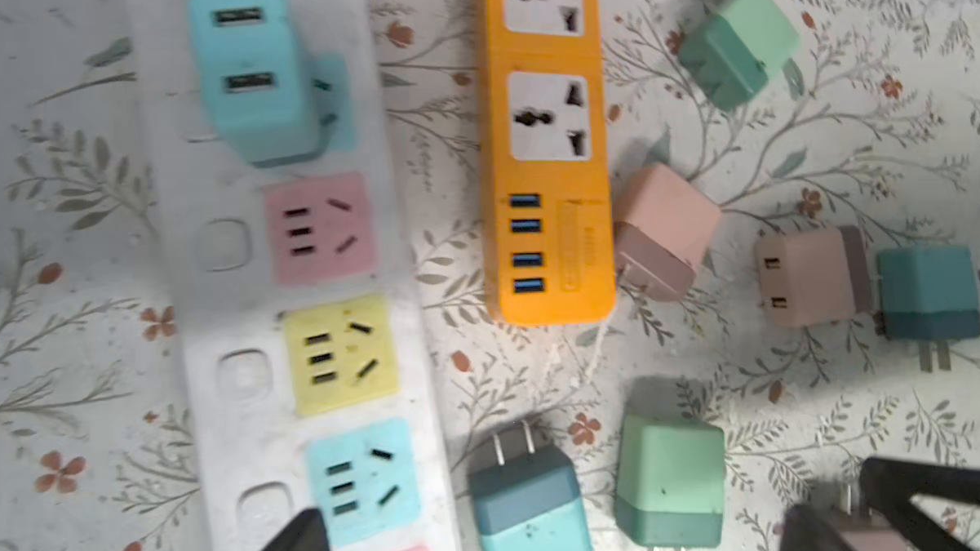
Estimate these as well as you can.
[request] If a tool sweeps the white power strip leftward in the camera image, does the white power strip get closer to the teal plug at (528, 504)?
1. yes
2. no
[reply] 2
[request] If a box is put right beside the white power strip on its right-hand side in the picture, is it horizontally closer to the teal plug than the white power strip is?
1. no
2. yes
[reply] 2
